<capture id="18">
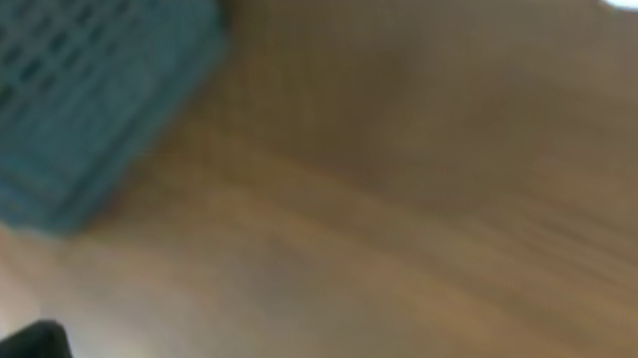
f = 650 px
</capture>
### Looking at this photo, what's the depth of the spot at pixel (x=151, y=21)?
Maybe 28.2 inches.

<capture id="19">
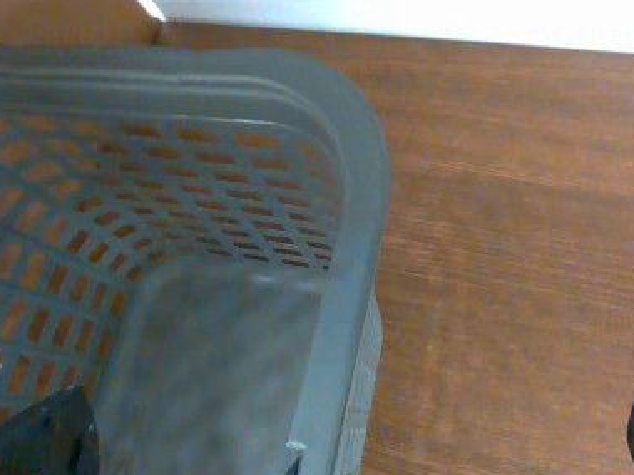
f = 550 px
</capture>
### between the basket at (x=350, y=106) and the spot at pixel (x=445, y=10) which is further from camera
Farther: the spot at pixel (x=445, y=10)

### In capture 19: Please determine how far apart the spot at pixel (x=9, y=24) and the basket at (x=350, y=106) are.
Roughly 18.0 inches.

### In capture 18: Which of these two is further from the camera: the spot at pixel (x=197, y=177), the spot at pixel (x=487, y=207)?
The farther one is the spot at pixel (x=197, y=177).

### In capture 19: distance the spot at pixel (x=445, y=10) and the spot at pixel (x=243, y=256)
Estimated: 12.3 inches.

